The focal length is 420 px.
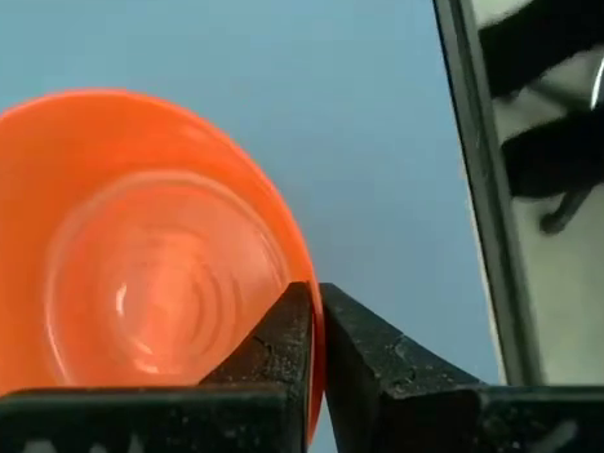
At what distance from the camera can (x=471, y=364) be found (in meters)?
0.217

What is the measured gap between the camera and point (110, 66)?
166 millimetres

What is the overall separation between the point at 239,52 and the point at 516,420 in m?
0.181

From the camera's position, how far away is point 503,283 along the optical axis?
211mm

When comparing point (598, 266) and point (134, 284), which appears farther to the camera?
point (598, 266)

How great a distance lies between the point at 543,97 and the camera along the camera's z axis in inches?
43.39

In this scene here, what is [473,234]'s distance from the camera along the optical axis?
0.717 feet

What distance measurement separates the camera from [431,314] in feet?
0.690

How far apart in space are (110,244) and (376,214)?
12.1 cm

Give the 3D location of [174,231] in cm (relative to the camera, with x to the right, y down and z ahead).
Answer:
(-4.2, 0.2, 13.4)

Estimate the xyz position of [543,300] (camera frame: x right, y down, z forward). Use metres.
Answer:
(0.593, 0.181, 1.060)

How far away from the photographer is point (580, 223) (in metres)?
1.106

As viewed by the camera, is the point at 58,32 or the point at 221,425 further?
the point at 58,32

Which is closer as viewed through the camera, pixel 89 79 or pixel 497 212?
pixel 89 79

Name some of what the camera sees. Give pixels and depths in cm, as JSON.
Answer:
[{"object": "red bowl", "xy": [97, 272], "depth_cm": 13.5}]

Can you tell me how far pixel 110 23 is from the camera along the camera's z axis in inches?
6.55

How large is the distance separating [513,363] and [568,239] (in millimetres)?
1050

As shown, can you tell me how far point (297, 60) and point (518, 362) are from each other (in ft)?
0.591
